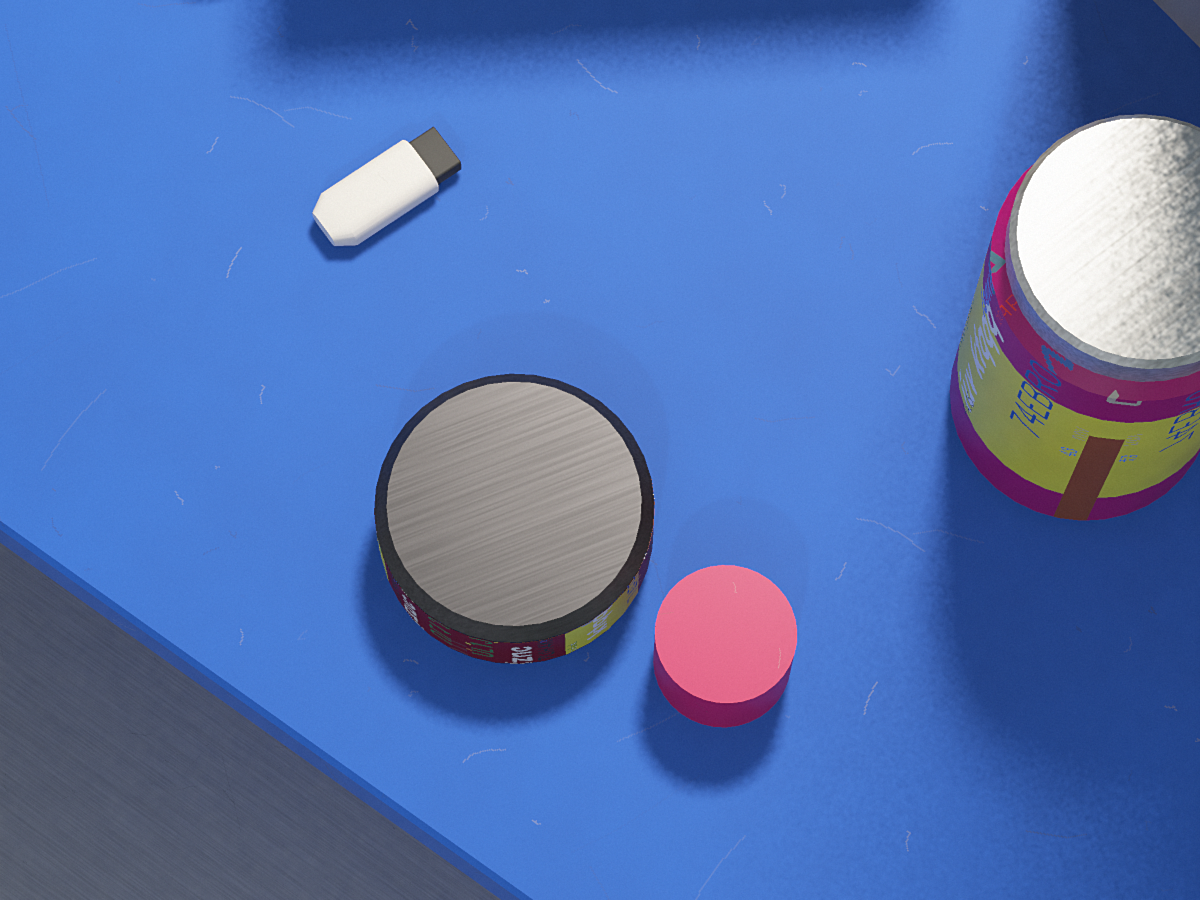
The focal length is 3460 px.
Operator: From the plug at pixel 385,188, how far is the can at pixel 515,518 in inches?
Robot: around 5.0 inches
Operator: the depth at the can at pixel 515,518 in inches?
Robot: around 41.0 inches
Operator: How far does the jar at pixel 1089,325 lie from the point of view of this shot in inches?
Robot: around 37.2 inches
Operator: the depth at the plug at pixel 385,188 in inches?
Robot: around 43.3 inches
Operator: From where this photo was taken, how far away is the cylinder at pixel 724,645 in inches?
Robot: around 40.7 inches
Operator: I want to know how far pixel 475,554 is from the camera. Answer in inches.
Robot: around 40.9 inches
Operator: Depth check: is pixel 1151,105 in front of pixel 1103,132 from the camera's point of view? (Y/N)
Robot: N
